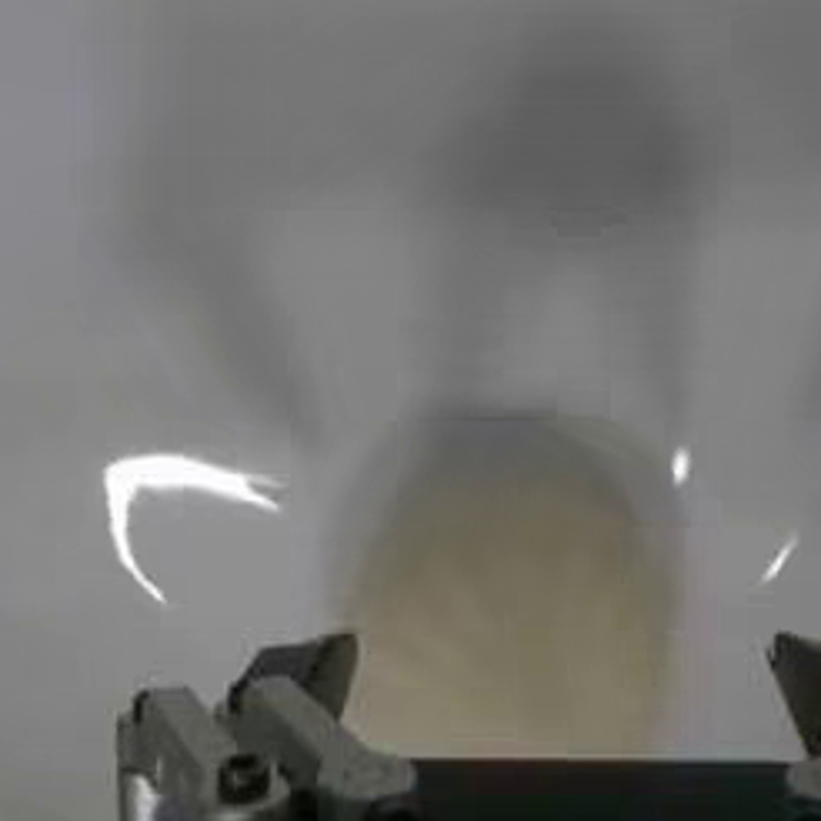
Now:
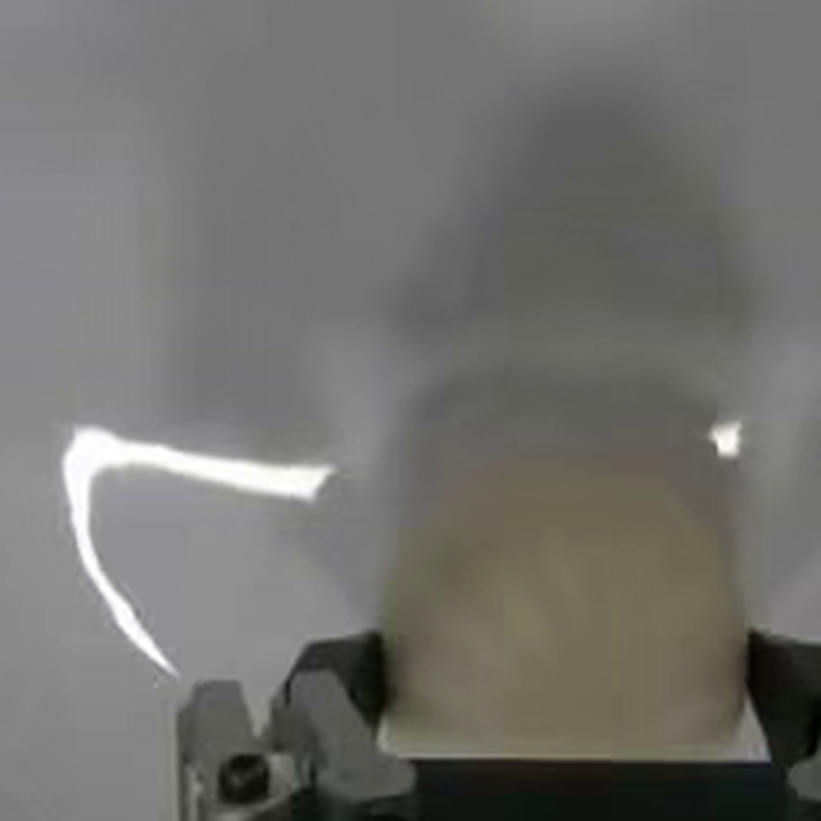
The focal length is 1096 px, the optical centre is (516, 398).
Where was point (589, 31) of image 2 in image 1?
[558, 114]
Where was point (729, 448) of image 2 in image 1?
[673, 467]
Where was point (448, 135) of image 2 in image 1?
[438, 198]
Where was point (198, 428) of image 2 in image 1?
[218, 445]
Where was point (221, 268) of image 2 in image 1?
[242, 308]
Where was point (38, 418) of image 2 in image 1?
[79, 435]
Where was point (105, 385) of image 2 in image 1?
[137, 407]
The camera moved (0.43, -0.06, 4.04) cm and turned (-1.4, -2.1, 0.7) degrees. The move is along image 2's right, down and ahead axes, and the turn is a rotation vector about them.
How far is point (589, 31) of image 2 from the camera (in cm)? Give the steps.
In image 1: (558, 114)
Lens distortion: small
Without the rotation = (558, 114) rotated by (1.4, 2.1, -0.7) degrees = (595, 84)
Disparity in y = 84 - 31 = 53 px
Pixels from centre = 84 - 398 = -314 px
Depth = (focal length * move down - pixels from centre * move ahead) / disparity = (1096 * (-0.06) - (-314) * 4.04) / 53 = (-65.76 - (-1268.56)) / 53 = 1202.8 / 53 = 22.7 cm
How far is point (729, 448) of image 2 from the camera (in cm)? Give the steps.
In image 1: (673, 467)
Lens distortion: small
Without the rotation = (673, 467) rotated by (1.4, 2.1, -0.7) degrees = (715, 438)
Disparity in x = 715 - 729 = -14 px
Pixels from centre = 715 - 516 = 199 px
Depth = (focal length * move right - pixels from centre * move ahead) / disparity = (1096 * 0.43 - 199 * 4.04) / (-14) = (471.28 - 803.96) / (-14) = -332.68 / (-14) = 23.8 cm
